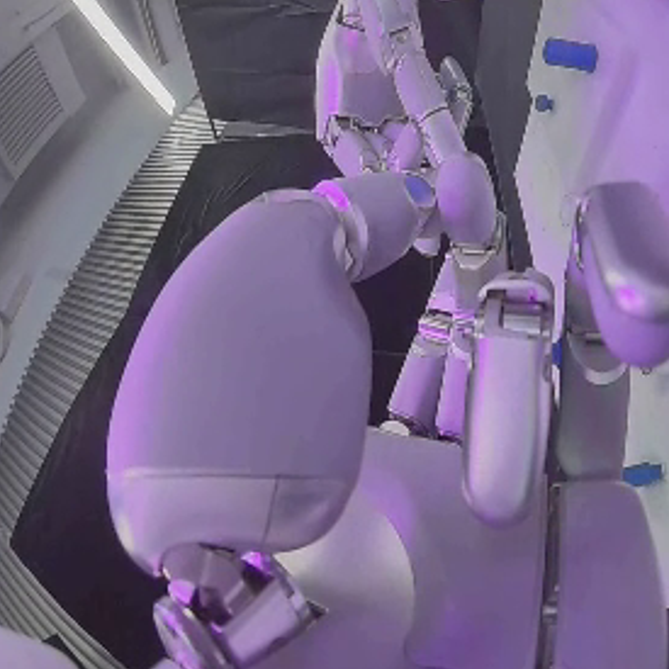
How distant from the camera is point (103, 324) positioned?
1216mm

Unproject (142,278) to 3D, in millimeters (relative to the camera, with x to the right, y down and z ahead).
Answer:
(-757, -143, 1182)

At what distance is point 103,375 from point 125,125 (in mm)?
1684

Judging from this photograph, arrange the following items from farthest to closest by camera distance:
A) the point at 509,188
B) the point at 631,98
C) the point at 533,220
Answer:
the point at 509,188 > the point at 533,220 > the point at 631,98

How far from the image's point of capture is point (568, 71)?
191 millimetres

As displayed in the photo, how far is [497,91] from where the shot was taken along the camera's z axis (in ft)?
1.418

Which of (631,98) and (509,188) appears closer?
(631,98)

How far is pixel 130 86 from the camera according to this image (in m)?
2.083

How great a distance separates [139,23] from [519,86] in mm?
3020

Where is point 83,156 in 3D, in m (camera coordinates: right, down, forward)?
(-1.824, -0.889, 1.844)

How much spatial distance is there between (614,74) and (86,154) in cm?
275.0

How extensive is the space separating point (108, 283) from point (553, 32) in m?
1.657

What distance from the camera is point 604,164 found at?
0.169m

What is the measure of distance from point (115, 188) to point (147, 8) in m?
1.454

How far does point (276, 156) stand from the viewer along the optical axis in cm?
126.1

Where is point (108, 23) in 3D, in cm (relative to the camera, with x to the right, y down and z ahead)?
(-125.0, -120.1, 117.9)

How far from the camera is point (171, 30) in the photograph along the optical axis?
1.976 metres

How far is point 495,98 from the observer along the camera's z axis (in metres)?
0.452

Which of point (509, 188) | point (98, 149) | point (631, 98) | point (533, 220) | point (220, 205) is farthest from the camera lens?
point (98, 149)

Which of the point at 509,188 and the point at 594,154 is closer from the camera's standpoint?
the point at 594,154

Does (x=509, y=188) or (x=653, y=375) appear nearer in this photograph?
(x=653, y=375)

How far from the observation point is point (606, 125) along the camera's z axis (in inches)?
6.10

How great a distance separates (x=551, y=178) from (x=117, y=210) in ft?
6.238
